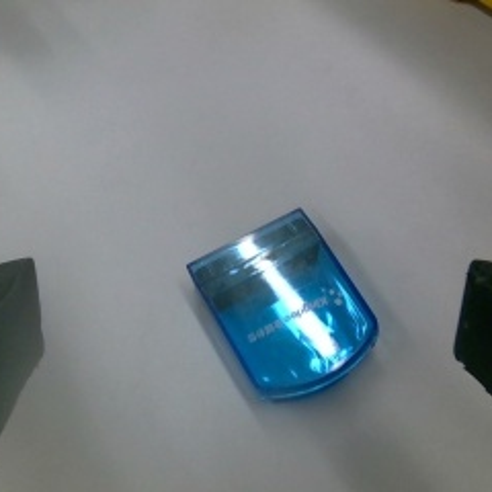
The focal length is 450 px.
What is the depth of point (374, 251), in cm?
18.0
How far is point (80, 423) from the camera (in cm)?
16.5
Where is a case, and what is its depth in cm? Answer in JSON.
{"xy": [283, 306], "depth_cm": 15.5}
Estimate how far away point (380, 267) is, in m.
0.176
